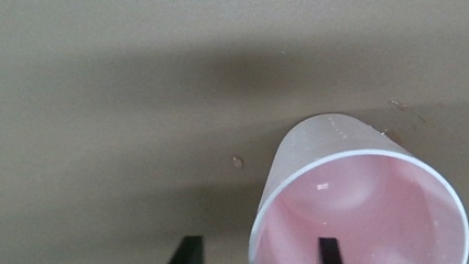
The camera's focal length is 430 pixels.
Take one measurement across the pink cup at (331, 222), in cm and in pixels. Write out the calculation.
Actual span ≈ 7.2 cm
Endpoints: (249, 247), (451, 186)
Apparent span = sqrt((451 - 249)^2 + (247 - 186)^2) = 211 px
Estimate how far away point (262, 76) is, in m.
0.211
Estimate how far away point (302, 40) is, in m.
0.207
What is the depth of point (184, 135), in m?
0.215
